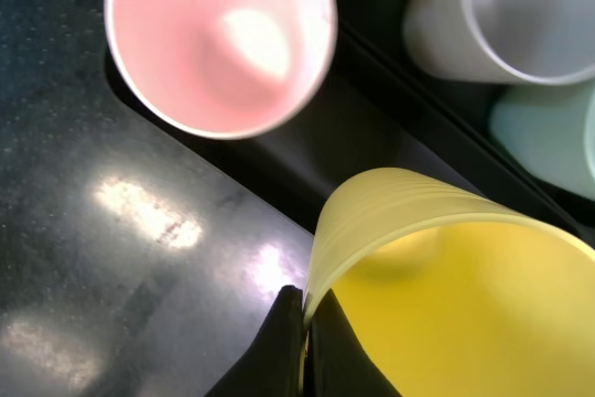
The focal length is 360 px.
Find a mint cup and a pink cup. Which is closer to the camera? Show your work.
Mint cup: pixel (570, 128), depth ≈ 14.2 cm
Pink cup: pixel (224, 60), depth ≈ 18.9 cm
Depths: 14.2 < 18.9
Closer: mint cup
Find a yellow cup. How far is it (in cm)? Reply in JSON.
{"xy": [486, 303], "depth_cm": 12.5}
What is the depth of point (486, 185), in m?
0.206
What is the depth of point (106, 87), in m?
0.199
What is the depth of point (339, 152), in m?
0.207
